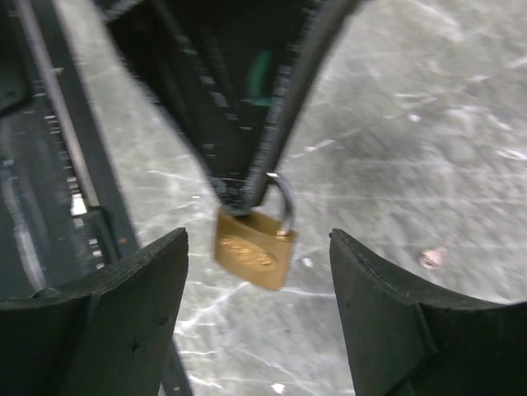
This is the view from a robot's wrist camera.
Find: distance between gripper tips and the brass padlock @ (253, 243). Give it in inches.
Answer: Roughly 0.5 in.
